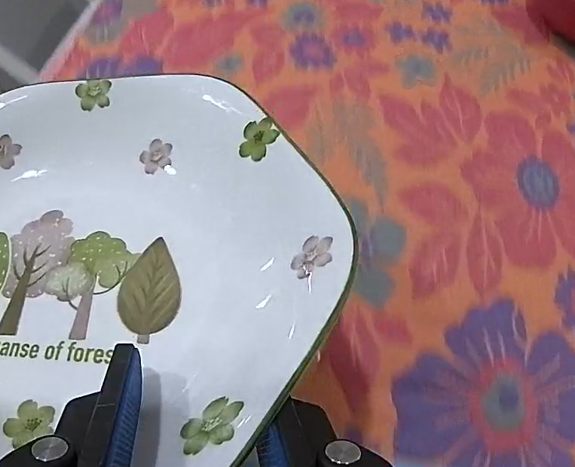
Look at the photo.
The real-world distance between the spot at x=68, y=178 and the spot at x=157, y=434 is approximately 11 centimeters.
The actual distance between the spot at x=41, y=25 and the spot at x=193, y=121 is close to 121 centimeters.
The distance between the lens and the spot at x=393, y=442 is 20 centimeters.
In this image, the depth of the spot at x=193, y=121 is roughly 16 centimeters.
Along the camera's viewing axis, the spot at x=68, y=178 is 17 centimeters out.
